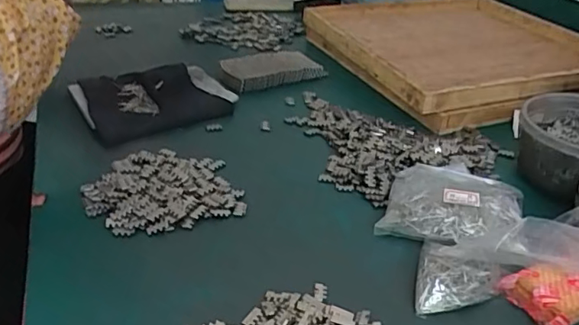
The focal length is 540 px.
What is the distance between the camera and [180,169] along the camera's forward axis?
2.032 feet

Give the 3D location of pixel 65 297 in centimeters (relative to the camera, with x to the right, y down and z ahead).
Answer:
(-18.4, 11.1, 44.6)

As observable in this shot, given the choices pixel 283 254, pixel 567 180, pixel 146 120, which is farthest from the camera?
pixel 146 120

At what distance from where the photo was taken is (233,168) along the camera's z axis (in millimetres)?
643

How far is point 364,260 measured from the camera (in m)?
0.519

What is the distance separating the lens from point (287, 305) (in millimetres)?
440

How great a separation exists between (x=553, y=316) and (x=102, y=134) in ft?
1.755

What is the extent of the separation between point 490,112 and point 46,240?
59.0 cm

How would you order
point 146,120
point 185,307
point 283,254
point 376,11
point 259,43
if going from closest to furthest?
point 185,307, point 283,254, point 146,120, point 259,43, point 376,11

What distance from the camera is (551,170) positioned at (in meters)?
0.592

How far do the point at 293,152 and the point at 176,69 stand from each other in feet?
0.896

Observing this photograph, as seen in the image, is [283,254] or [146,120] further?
[146,120]

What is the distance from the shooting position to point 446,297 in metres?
0.450

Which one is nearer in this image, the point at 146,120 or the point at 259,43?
the point at 146,120

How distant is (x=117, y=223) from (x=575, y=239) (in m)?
0.402

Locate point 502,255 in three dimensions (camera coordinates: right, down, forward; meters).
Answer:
(0.184, 0.080, 0.467)

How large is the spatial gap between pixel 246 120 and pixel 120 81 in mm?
203

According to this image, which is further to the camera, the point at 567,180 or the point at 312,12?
the point at 312,12

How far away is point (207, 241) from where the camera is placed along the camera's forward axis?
1.736 feet

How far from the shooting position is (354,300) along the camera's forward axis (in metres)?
0.460

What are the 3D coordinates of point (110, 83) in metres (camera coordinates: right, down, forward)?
(-0.261, -0.115, 0.791)

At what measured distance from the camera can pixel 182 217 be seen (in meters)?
0.537

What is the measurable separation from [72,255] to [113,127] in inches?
9.55
